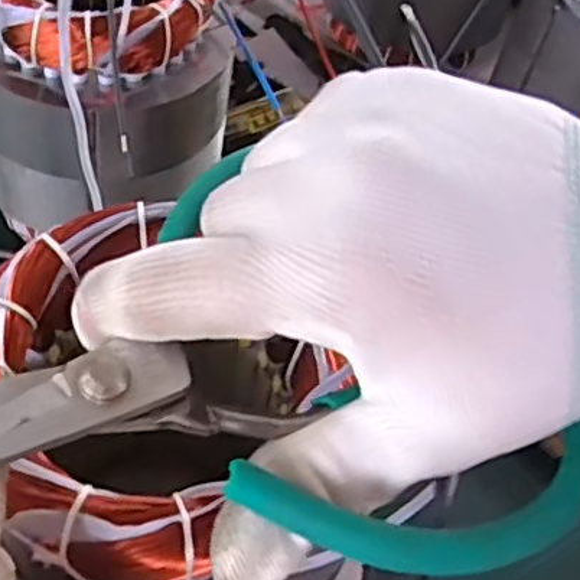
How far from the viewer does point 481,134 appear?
0.590ft

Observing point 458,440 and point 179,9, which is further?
point 179,9

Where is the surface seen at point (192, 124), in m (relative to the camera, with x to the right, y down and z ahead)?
(-0.055, -0.092, 0.451)

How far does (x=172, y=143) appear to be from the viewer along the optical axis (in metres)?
0.451

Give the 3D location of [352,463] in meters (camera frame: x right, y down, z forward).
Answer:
(0.013, 0.038, 0.182)

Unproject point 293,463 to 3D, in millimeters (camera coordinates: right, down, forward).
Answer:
(1, 38, 181)

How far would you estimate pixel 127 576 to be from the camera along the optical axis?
23.8 centimetres

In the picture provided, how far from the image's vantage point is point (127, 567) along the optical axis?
0.239 meters

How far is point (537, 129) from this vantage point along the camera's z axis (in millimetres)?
184

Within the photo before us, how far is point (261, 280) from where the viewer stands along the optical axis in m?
0.171

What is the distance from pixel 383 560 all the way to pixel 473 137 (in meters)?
0.092

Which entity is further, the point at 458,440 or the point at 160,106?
the point at 160,106

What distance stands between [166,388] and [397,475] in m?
0.055

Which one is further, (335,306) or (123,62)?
(123,62)

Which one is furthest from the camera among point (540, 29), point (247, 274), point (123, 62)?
point (540, 29)

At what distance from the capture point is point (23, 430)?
0.174 meters

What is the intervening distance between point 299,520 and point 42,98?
1.044ft

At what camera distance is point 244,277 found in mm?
171

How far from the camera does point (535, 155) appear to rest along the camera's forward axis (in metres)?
0.178

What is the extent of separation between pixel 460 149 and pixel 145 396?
8.8cm

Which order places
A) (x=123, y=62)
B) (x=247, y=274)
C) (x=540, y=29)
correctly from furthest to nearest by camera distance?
(x=540, y=29)
(x=123, y=62)
(x=247, y=274)

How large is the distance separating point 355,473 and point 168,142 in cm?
30.6

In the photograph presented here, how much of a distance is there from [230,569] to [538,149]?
0.111 metres
